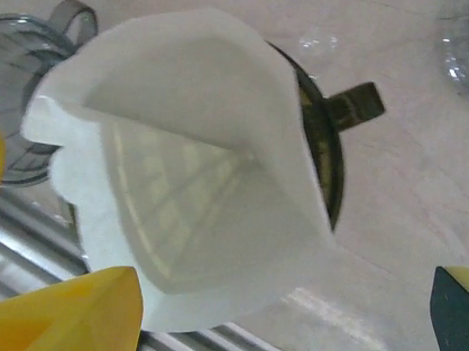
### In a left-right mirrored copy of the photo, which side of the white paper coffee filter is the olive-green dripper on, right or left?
left

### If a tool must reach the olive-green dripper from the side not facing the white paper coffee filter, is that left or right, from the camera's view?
right

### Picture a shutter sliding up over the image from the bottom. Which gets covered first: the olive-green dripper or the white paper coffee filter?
the white paper coffee filter

